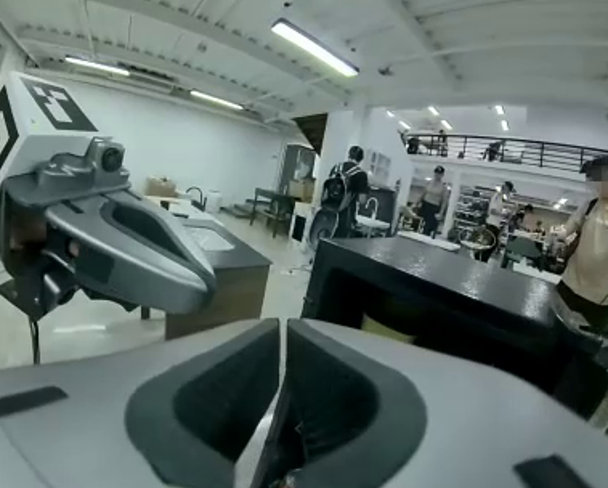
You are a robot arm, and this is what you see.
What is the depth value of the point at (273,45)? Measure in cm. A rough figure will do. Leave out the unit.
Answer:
259
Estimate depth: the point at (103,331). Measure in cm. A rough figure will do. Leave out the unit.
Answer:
134
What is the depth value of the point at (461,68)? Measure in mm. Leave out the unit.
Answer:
2232
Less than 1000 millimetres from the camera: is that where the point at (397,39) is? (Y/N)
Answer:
N.
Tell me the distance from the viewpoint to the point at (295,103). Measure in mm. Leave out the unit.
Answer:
4658
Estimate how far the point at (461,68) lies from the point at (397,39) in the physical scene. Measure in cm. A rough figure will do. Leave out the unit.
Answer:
94
